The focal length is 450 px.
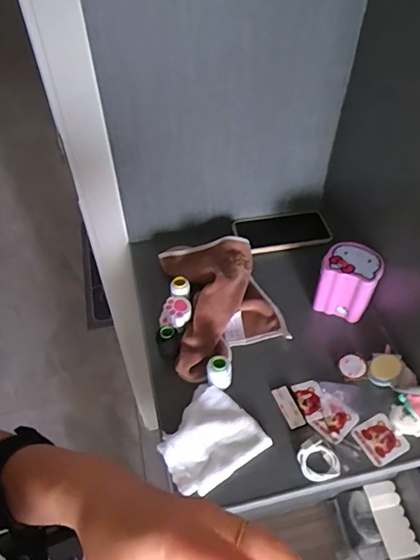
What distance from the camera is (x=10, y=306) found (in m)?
1.378

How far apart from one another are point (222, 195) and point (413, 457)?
46.9 cm

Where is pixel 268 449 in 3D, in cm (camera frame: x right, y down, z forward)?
(7.2, 20.9, 54.6)

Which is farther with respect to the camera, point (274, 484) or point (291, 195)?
point (291, 195)

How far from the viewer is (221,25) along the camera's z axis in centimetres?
55.2

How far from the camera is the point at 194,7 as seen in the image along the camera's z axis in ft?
1.748

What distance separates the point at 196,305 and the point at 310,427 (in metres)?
0.223

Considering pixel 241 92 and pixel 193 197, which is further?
pixel 193 197

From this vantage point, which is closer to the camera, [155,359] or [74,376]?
[155,359]

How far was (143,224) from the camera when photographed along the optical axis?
2.498 ft

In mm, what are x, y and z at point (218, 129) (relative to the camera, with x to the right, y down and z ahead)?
(13, -209, 652)

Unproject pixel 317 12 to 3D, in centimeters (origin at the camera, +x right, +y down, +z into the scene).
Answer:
(13.0, -32.2, 56.8)

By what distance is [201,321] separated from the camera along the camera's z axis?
2.076 feet

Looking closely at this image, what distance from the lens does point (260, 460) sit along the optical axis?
54.1 cm

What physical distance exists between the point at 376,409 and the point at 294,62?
46.0cm

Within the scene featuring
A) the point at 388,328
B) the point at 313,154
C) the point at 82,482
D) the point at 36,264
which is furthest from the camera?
the point at 36,264

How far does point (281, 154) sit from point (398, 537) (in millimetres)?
560

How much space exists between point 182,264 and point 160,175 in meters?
0.137

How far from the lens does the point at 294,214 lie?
0.797 metres

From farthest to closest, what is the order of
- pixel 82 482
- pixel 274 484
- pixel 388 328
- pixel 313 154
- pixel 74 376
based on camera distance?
1. pixel 74 376
2. pixel 313 154
3. pixel 388 328
4. pixel 274 484
5. pixel 82 482

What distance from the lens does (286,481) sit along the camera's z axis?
523 millimetres

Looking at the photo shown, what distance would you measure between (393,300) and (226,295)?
238 mm

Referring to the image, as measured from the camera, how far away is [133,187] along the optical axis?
2.320 ft
